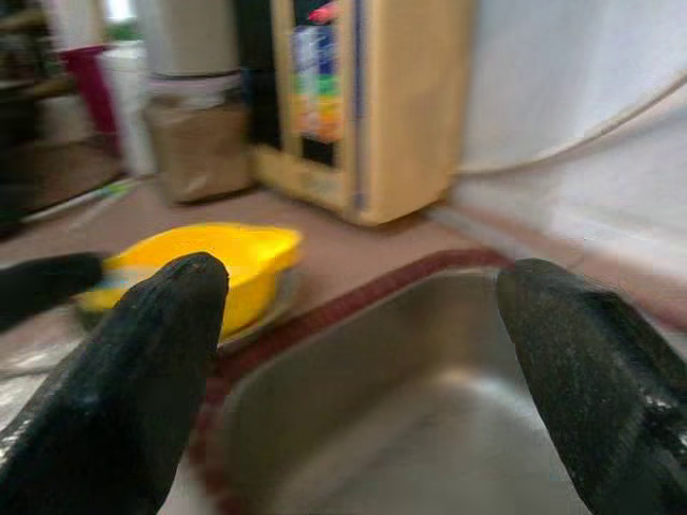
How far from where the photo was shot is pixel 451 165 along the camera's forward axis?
50.8 centimetres

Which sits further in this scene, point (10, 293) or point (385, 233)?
point (385, 233)

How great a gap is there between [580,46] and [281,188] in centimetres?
34.5

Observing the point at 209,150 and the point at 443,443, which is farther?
the point at 209,150

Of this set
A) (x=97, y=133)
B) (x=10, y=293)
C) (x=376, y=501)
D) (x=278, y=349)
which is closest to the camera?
(x=10, y=293)

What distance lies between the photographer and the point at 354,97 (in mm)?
392

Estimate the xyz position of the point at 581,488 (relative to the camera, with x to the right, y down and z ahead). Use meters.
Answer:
(0.040, 0.040, 0.071)

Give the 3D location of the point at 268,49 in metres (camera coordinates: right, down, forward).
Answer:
(-0.079, -0.219, 0.463)

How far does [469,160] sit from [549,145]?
0.097m

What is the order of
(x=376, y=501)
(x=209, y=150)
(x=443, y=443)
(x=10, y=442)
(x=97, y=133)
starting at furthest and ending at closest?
(x=97, y=133) → (x=209, y=150) → (x=443, y=443) → (x=376, y=501) → (x=10, y=442)

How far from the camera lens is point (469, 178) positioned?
519mm

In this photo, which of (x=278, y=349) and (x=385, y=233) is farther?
(x=385, y=233)

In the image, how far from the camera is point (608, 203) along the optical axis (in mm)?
409

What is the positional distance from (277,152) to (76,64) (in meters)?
0.411

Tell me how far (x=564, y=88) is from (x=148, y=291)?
0.448 meters

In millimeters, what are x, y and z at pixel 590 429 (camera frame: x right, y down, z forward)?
(40, 29, 68)

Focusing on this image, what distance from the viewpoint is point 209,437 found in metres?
0.257

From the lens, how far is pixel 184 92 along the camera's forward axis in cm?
48.3

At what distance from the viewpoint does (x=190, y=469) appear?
0.210 metres

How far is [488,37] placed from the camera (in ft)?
1.483

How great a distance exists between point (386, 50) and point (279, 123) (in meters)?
0.169

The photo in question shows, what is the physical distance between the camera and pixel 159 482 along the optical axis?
0.220 ft

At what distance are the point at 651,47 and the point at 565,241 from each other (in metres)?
0.186
